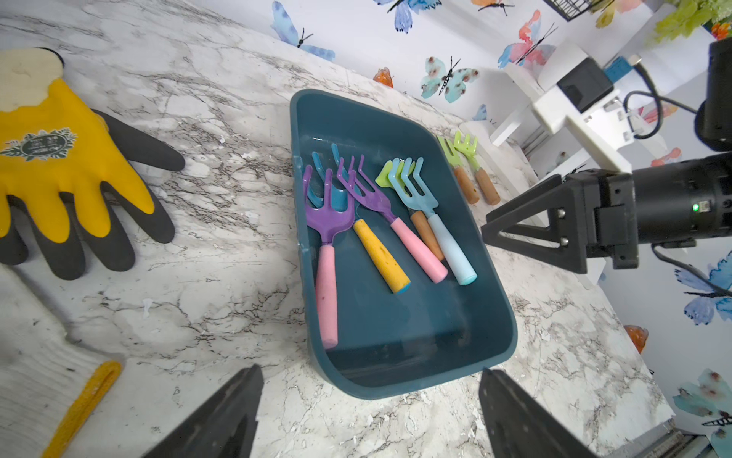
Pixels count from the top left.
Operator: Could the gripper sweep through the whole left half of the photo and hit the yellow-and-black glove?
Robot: Yes
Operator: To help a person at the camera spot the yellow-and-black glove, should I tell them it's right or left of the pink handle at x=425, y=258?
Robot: Left
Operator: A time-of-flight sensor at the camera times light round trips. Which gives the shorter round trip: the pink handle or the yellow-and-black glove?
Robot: The yellow-and-black glove
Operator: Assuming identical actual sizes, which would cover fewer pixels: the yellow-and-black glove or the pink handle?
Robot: The pink handle
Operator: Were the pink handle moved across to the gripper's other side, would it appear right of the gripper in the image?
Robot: No
